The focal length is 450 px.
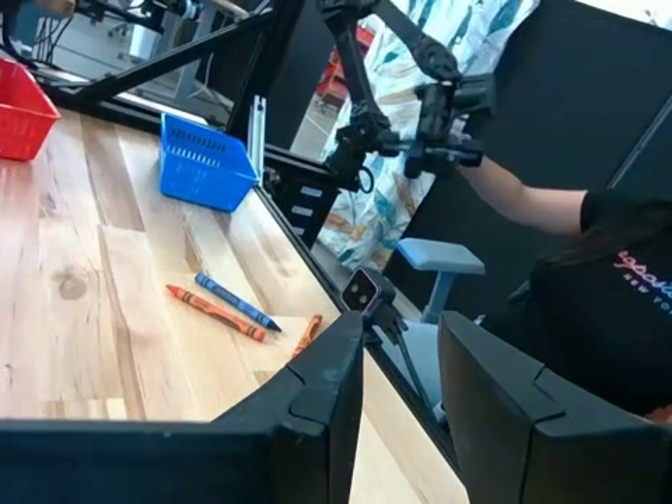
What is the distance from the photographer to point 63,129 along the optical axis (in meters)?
0.582

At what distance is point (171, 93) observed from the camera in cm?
368.3

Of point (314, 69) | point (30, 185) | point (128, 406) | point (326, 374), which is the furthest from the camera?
point (314, 69)

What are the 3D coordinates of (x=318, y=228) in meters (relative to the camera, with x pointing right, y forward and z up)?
(-0.034, 0.926, 0.047)

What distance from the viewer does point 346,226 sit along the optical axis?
253.8 cm

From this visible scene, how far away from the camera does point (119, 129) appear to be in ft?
2.183

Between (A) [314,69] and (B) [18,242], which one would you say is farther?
(A) [314,69]

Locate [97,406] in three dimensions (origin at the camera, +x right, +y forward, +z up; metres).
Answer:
(-0.140, 0.274, -0.091)

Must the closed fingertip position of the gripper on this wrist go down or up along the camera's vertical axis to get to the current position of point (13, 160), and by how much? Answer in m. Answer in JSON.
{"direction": "up", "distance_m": 0.110}

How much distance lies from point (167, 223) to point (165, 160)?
7.7cm

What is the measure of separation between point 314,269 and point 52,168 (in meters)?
0.297

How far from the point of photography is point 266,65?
0.719 m

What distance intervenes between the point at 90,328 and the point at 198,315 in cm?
8.4

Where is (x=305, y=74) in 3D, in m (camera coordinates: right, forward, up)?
(-0.191, 2.969, 1.151)

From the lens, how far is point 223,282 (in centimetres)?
44.7

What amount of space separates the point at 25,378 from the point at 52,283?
95 mm

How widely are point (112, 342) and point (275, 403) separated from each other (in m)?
0.301

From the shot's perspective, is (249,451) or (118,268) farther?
(118,268)

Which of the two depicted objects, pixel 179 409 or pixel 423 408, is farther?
pixel 423 408

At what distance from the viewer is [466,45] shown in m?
2.055

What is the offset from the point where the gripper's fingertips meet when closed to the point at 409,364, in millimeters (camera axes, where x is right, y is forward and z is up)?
(55, 327, -89)

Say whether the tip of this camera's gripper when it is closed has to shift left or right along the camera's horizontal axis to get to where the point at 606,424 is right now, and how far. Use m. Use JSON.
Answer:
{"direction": "right", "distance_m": 0.017}

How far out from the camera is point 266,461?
0.034 metres

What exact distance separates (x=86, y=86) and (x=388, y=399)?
0.585 meters

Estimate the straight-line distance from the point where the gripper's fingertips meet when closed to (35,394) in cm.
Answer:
25.0

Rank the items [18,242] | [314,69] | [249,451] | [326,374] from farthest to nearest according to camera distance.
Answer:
1. [314,69]
2. [18,242]
3. [326,374]
4. [249,451]

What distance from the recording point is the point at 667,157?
1.426m
